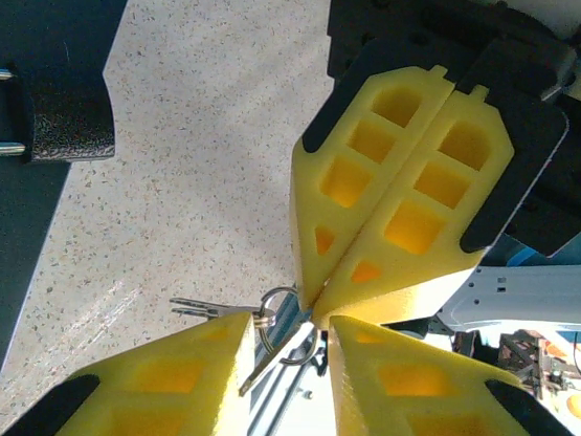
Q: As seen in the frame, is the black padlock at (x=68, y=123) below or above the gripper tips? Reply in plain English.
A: The black padlock at (x=68, y=123) appears above the gripper tips in the frame.
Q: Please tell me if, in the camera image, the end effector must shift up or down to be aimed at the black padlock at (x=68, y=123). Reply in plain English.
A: To point straight at the black padlock at (x=68, y=123), the robot's hand shifts in its camera picture up.
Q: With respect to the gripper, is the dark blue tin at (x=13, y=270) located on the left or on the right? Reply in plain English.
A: Measured against the claw, the dark blue tin at (x=13, y=270) lies left.
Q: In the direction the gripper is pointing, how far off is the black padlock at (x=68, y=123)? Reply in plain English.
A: The forward distance from the fingertips along the gripper's pointing direction to the black padlock at (x=68, y=123) is 5.6 cm.
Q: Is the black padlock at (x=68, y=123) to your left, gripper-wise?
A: yep
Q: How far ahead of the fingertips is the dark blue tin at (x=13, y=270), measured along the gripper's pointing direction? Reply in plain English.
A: The fingertips would draw even with the dark blue tin at (x=13, y=270) after a forward move of 3.2 cm.
